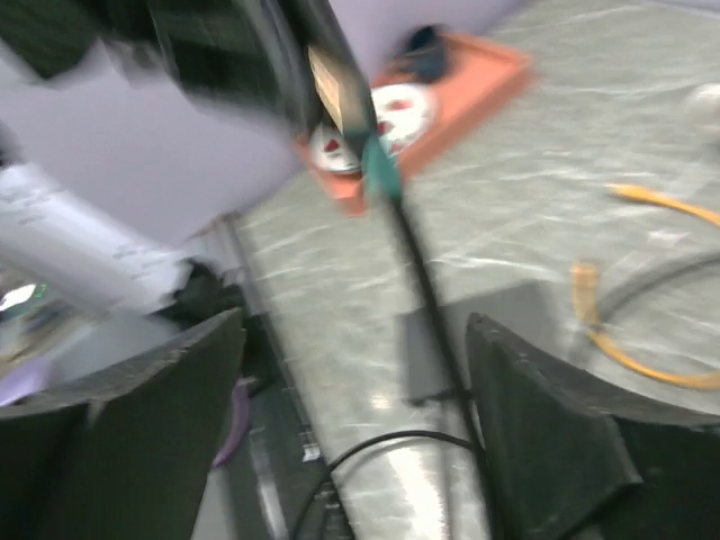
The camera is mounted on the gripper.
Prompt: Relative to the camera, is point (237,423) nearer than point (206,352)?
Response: Nope.

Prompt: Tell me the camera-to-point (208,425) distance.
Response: 0.115 meters.

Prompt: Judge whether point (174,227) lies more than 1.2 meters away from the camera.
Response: Nope.

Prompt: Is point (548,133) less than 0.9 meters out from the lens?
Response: Yep.

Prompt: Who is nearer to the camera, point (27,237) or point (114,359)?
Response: Point (27,237).

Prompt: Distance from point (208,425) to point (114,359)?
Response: 0.745 meters.

